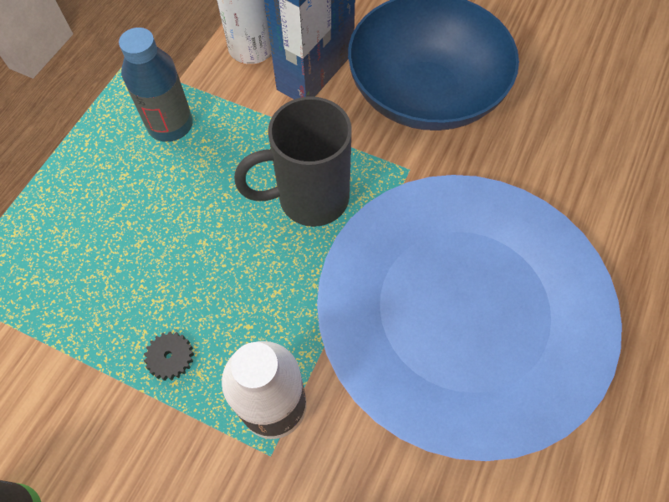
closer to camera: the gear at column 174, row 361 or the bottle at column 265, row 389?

I'd say the bottle.

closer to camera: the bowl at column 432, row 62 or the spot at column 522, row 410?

I'd say the spot at column 522, row 410.

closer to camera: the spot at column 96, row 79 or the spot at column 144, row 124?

I'd say the spot at column 144, row 124.

